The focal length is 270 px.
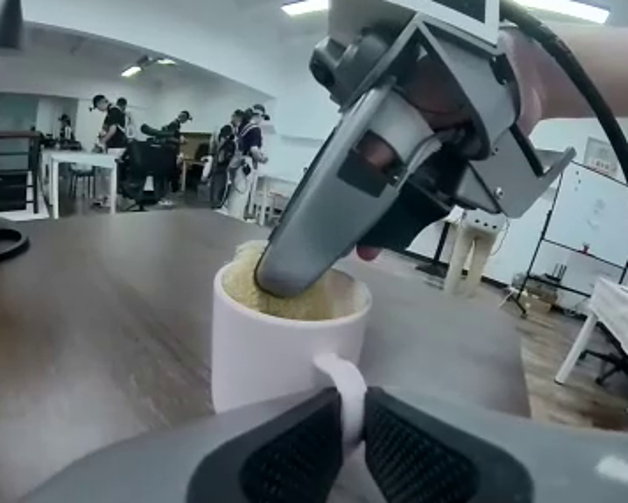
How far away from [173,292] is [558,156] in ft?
1.172

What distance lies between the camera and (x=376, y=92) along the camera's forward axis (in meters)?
0.089

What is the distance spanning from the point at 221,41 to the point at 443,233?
157.98 inches

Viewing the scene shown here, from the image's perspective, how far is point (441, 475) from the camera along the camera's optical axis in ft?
0.190

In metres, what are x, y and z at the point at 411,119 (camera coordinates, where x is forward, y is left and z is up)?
(0.097, -0.039, 0.054)

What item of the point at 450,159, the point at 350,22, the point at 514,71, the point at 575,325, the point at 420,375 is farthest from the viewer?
the point at 575,325

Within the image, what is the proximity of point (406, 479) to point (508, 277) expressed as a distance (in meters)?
3.844

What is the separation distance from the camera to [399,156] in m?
0.102

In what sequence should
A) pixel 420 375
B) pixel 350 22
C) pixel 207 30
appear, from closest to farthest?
pixel 350 22, pixel 420 375, pixel 207 30

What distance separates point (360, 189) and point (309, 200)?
2.0 cm

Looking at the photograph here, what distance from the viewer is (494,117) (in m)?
0.079

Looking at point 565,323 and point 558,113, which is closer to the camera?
point 558,113

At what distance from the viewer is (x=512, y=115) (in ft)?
0.269

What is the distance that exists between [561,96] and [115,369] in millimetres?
337

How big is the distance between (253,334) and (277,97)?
15.609ft

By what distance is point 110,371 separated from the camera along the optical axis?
160 mm

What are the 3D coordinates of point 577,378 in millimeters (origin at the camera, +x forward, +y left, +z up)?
(1323, -1966, -972)

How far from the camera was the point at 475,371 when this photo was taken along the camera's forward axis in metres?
0.224

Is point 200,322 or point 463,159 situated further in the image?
point 200,322

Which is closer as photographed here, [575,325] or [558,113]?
[558,113]

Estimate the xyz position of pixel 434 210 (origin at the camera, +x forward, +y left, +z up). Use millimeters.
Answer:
(161, -78, 27)

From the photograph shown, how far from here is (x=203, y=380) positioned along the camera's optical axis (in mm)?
174

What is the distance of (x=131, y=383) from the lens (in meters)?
0.155
